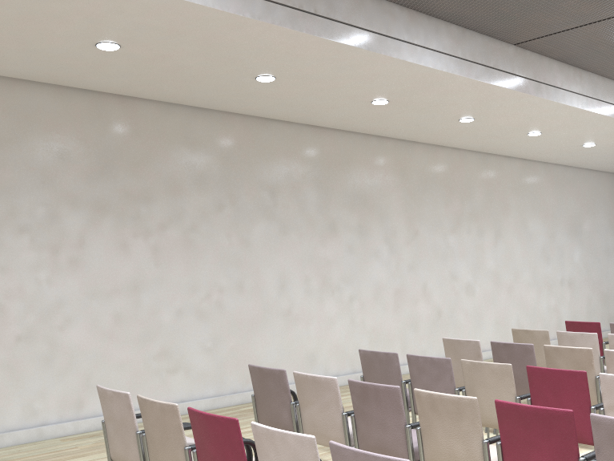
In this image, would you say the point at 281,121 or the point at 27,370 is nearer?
the point at 27,370

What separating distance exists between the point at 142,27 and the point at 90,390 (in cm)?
375

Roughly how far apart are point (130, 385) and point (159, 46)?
3.60 meters

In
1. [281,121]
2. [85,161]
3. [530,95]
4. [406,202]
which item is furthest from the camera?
[406,202]

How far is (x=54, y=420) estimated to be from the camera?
6.99 metres

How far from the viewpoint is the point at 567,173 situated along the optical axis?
14131 millimetres

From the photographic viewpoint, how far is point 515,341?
7882mm

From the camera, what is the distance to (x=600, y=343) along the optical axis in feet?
27.7

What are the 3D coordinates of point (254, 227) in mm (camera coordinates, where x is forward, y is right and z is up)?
(8804, -644, 38)

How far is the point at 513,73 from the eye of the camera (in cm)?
781

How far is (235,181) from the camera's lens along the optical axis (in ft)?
28.4

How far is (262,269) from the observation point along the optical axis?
8.85 m

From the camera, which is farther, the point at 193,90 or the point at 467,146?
the point at 467,146

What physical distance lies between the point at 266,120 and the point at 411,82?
2.29 m

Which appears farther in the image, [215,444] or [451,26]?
[451,26]

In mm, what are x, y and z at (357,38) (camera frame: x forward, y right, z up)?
(6170, 434, 1651)

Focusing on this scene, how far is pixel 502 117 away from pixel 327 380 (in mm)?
5657

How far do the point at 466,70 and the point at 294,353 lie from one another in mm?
4126

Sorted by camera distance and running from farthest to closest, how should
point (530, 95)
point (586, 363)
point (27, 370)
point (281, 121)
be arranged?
point (281, 121)
point (530, 95)
point (27, 370)
point (586, 363)

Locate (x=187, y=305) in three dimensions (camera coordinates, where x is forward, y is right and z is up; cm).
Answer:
(809, -136, -86)

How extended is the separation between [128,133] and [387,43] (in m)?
3.01

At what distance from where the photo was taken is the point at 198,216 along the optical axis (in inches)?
325

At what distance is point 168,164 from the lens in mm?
8028
